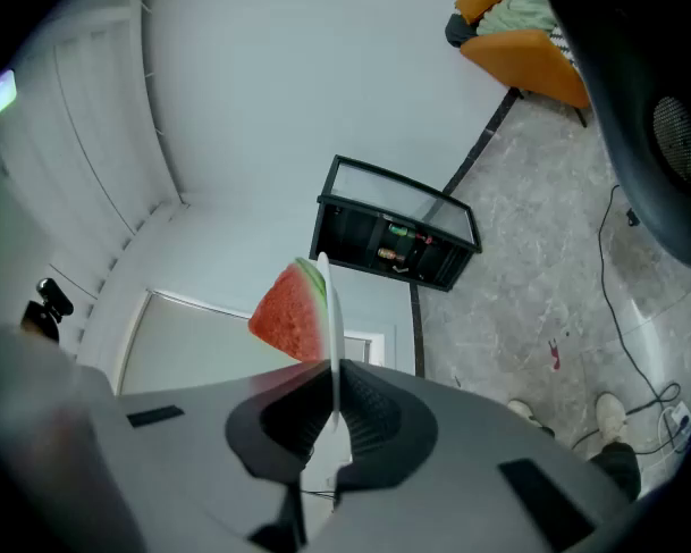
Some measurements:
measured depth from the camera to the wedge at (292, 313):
12 centimetres.
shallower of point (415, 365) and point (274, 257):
Point (415, 365).
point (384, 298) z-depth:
148 centimetres.
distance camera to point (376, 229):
113 centimetres.
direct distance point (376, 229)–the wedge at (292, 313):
110 centimetres.
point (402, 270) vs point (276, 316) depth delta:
102 centimetres.
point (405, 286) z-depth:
159 centimetres.
